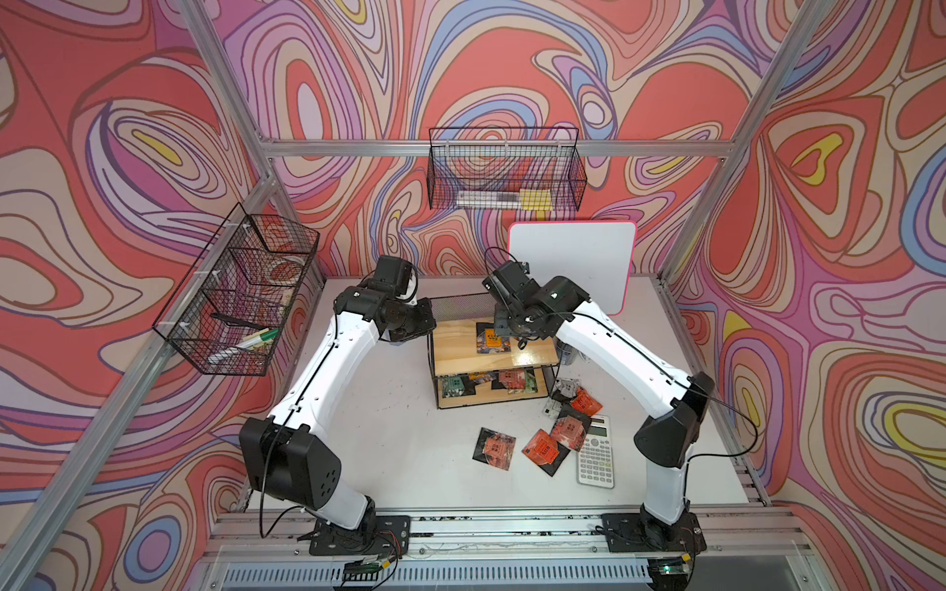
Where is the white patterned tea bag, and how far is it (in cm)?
(567, 387), 93.9 cm
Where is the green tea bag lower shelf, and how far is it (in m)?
(451, 387), 0.945 m
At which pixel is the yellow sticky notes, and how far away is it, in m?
(529, 196), 0.924 m
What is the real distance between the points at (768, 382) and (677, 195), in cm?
54.7
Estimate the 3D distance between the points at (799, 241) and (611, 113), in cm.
49.6
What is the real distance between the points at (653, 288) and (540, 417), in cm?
61.8
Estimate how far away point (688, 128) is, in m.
0.90
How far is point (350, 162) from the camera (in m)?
0.96
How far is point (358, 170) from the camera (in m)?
0.97
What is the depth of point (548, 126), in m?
0.90
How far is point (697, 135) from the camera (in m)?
0.91
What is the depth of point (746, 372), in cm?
88.7
